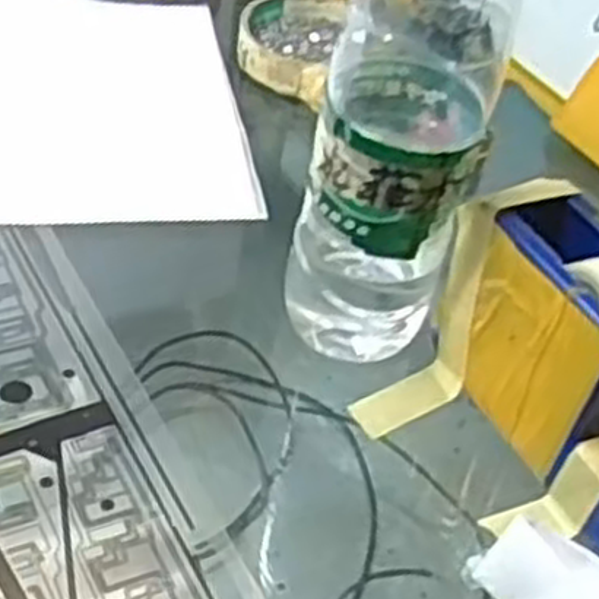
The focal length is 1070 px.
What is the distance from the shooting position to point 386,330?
50.1 cm

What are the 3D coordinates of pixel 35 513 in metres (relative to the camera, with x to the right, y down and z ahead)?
(-0.099, 0.080, 0.388)

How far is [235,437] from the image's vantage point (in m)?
0.668

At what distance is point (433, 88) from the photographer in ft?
1.499

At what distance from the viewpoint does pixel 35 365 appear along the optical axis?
1.463ft

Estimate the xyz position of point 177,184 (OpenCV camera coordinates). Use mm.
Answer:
(-64, -59, 561)

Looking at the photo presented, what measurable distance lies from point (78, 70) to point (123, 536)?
0.323 metres

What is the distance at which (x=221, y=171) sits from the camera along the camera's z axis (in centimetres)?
57.1

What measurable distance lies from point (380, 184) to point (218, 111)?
8.80 inches

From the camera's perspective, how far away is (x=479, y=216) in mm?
441

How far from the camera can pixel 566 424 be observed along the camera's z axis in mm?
422

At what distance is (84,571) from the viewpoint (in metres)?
0.373

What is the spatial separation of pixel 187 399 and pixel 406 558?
0.577 ft

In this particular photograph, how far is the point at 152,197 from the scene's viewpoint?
551mm

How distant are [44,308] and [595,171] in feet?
1.076

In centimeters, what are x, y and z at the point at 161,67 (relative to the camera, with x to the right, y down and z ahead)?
(-8.2, -13.4, 63.6)
